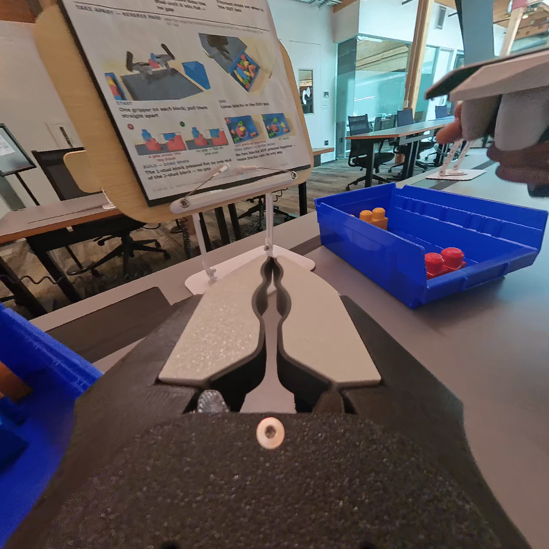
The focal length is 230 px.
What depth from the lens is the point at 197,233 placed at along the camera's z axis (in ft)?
1.26

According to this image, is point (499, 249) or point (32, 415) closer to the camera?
point (32, 415)

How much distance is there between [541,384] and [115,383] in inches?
13.77

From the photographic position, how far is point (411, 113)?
394.6 cm

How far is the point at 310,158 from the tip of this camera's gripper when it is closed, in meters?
0.36

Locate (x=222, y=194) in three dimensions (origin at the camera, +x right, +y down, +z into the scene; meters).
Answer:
(-0.073, -0.113, 0.324)

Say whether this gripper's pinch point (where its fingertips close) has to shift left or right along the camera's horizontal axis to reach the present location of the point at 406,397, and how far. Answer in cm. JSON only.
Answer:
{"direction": "right", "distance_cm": 3.6}

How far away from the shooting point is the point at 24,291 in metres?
1.44

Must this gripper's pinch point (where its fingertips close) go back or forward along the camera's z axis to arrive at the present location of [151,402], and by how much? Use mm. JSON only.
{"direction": "back", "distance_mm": 86}

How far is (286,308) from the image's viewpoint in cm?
9.4

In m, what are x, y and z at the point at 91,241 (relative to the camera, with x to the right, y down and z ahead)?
(-2.344, -0.418, 2.943)

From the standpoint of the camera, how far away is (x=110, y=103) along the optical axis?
10.49 inches

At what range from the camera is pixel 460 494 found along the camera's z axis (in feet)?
0.14

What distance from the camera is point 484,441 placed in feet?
0.62

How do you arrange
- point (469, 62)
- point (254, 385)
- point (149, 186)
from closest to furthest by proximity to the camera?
1. point (254, 385)
2. point (149, 186)
3. point (469, 62)

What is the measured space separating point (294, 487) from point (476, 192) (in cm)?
103.6

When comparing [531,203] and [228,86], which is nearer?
[228,86]

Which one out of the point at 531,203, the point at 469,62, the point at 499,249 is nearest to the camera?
the point at 499,249

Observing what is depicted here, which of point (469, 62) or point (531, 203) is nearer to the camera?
point (531, 203)

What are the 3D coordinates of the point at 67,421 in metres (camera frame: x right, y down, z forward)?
(-0.217, 0.154, 0.241)

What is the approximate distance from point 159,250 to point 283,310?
7.673 ft

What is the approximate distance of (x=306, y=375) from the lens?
0.07 metres

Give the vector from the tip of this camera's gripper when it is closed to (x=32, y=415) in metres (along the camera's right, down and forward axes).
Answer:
(-0.264, 0.164, 0.109)

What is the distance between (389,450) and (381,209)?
0.55 m

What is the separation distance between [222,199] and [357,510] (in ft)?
1.12

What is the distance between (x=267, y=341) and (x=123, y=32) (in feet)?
1.34

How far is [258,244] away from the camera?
1.906ft
